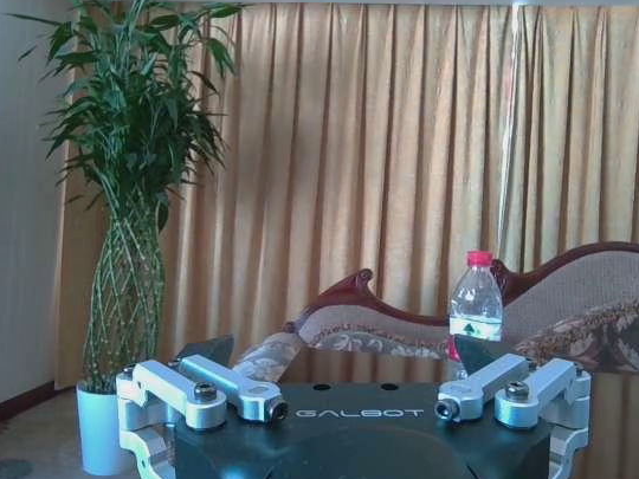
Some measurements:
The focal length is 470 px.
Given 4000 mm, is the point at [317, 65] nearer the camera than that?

Yes.

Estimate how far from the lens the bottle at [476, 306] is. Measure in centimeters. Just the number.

60.3

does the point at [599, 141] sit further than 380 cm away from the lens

No.

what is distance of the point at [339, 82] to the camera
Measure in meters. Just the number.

2.582

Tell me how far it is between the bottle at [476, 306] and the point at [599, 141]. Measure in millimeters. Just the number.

2327

